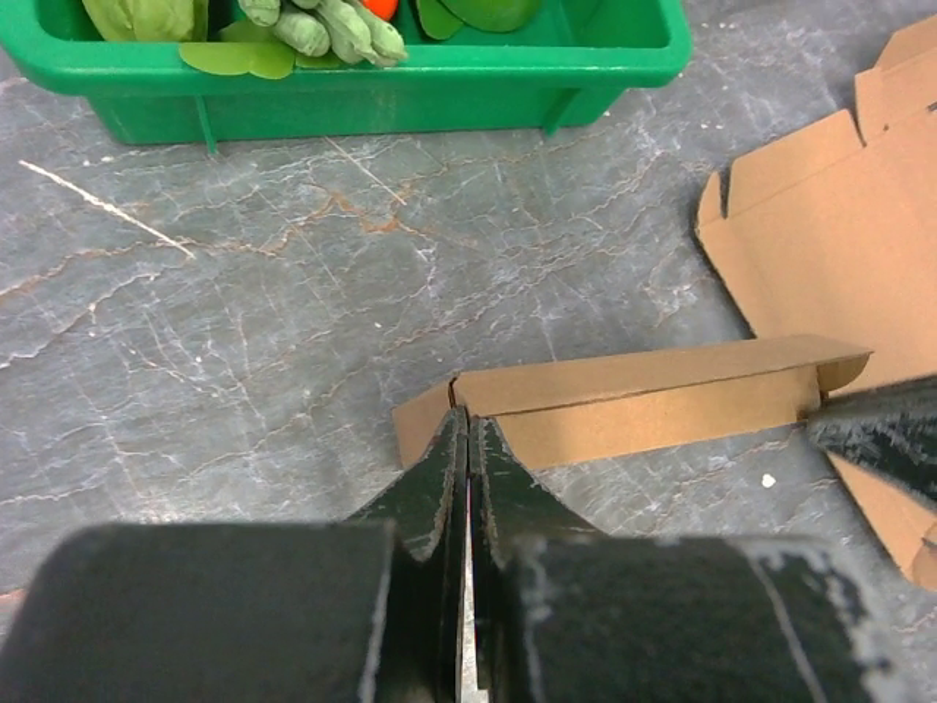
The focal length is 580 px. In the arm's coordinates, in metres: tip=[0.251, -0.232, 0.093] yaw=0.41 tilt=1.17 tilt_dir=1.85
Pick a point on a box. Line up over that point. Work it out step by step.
Box: pixel (644, 404)
Where the gripper would land: (407, 460)
Error right in the picture ≈ 0.050 m
Error up in the picture ≈ 0.008 m
Picture right, in the arm's axes = (cos(yaw), sin(yaw)) = (cos(0.41), sin(0.41)) = (0.917, 0.399)
Picture up, in the arm's axes = (-sin(yaw), cos(yaw)) = (-0.399, 0.917)
Move = error right · picture right + error up · picture up = 0.050 · (0.917, 0.399) + 0.008 · (-0.399, 0.917) = (0.043, 0.027) m
Target = tip + move = (0.251, -0.232) + (0.043, 0.027) = (0.294, -0.205) m
Distance to move = √(0.043² + 0.027²) = 0.051 m
Lined up to begin with (within 0.02 m)? 0.051 ≥ 0.02, so no
